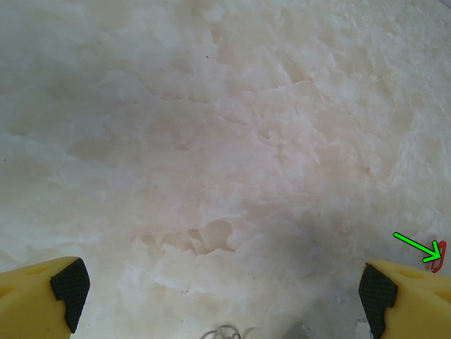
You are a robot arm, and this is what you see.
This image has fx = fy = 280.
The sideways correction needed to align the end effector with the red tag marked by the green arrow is 292mm to the right.
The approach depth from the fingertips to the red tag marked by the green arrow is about 216mm.
